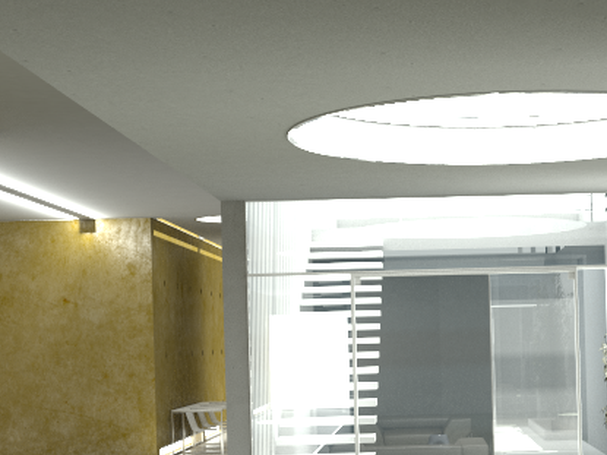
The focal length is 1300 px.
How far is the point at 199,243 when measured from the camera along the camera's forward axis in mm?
21528

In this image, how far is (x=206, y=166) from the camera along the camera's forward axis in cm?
840

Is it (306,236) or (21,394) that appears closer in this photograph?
(306,236)

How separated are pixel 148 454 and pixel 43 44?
13.0 m

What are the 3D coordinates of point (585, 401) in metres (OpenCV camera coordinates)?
(3.55, 2.19, 16.01)

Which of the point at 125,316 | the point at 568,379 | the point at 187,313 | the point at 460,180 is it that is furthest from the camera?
the point at 187,313

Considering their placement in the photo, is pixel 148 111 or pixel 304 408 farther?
pixel 304 408

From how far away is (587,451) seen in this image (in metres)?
16.0

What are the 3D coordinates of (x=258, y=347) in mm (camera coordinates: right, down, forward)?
(-355, 948, 10309)

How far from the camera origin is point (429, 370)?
10.1m

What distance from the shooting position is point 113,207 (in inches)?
646

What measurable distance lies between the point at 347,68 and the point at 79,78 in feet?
3.71

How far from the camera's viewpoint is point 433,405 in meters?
10.1

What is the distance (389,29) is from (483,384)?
5.71 metres

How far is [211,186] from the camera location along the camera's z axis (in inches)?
373

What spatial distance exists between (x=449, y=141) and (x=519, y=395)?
8.56 feet

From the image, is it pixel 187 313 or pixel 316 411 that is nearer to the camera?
pixel 316 411

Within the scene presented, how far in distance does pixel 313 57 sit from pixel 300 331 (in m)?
5.22

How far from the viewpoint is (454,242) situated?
403 inches

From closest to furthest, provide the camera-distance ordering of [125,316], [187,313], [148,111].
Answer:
[148,111], [125,316], [187,313]

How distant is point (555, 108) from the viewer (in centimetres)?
801

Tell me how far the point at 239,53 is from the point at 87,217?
12.7 metres

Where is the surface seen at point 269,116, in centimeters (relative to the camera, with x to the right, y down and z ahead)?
(-16, -55, 661)
